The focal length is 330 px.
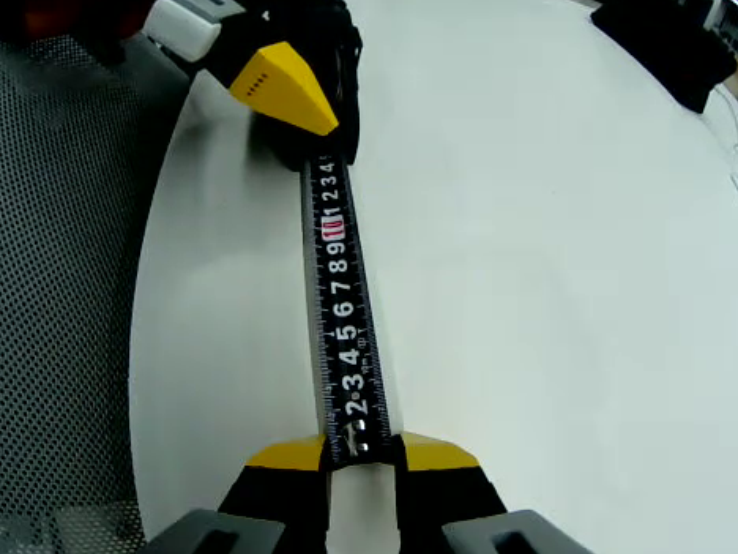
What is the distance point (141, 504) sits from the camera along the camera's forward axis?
107 mm

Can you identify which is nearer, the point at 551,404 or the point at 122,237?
the point at 551,404

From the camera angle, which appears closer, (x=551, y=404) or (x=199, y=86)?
(x=551, y=404)

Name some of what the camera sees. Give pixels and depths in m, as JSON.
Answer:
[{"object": "case", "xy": [338, 41], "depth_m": 0.130}, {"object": "blade", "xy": [346, 310], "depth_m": 0.136}]

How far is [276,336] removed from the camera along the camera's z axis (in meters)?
0.145

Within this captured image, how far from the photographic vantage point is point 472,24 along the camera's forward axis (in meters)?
0.274

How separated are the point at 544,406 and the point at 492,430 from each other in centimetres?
2.8

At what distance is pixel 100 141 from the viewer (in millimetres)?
162

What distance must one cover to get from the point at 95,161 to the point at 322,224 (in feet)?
0.558

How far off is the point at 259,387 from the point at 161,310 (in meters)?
0.068

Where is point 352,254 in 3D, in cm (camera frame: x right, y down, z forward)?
(-0.7, -1.0, 14.6)

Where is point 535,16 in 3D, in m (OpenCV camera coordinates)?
(0.228, -0.348, 0.307)

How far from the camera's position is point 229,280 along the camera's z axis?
156 mm

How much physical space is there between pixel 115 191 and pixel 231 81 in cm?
12.7

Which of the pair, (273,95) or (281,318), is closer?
(273,95)

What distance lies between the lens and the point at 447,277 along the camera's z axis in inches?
6.15

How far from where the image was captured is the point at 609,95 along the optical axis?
23.5 centimetres

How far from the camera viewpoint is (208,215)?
17.2 cm
